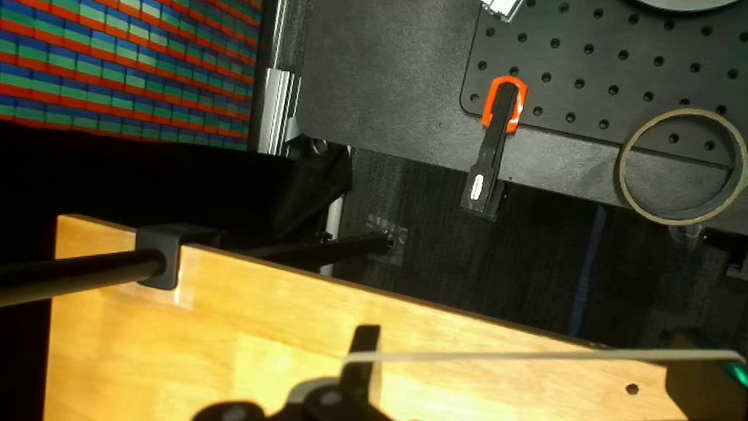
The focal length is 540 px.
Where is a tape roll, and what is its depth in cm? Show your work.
Position in the image: (692, 215)
Edges: (657, 116), (708, 218)
Apparent size = sqrt((708 - 657)^2 + (218 - 116)^2) = 114 px
True size: about 8.8 cm
Depth = focal length * true size / apparent size = 540 * 8.8 / 114 = 41.7 cm
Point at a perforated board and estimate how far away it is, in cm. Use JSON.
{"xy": [617, 61], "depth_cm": 42.4}
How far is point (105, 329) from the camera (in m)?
0.54
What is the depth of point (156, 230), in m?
0.49
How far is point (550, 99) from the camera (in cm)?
44.2
